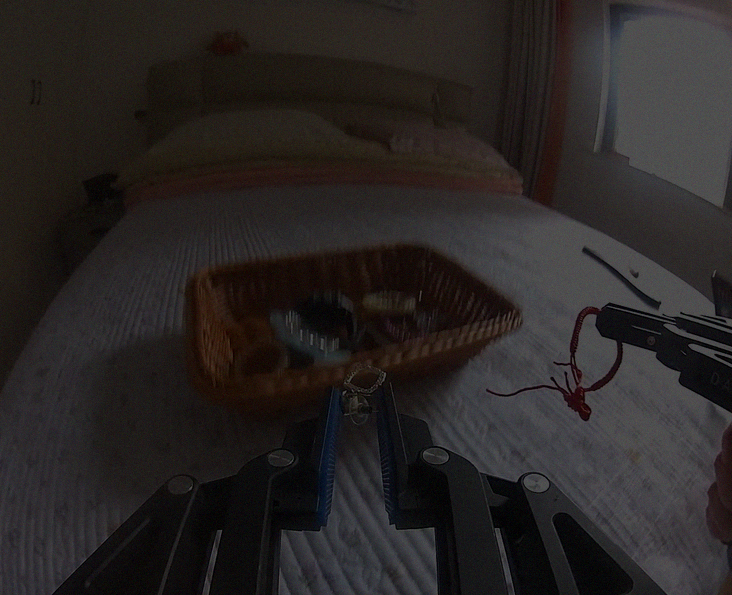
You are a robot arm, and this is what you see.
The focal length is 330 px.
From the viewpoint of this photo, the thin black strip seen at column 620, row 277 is 63cm away.
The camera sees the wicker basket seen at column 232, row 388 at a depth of 17cm.
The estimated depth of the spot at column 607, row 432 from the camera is 23cm.
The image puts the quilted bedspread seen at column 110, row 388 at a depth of 22cm.
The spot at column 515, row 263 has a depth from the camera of 59cm.
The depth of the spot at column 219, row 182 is 94cm.
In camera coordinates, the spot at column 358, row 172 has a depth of 113cm.
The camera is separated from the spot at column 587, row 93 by 143cm.
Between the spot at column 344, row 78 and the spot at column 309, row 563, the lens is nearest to the spot at column 309, row 563.
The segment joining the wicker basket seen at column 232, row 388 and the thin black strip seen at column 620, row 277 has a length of 84cm.
